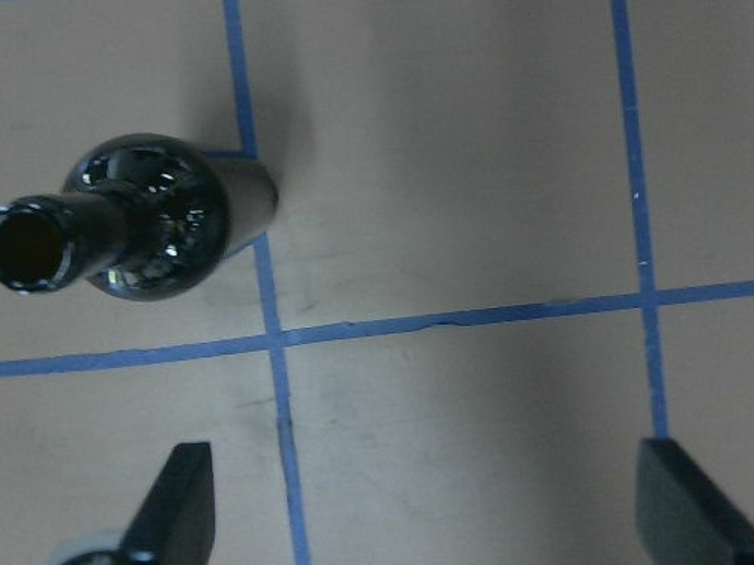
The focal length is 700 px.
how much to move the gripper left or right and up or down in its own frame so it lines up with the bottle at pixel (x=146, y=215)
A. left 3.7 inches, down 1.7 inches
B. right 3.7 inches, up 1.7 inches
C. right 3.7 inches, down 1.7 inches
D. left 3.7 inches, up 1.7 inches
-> D. left 3.7 inches, up 1.7 inches
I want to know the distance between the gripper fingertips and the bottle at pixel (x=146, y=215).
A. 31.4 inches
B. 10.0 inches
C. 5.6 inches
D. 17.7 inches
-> C. 5.6 inches
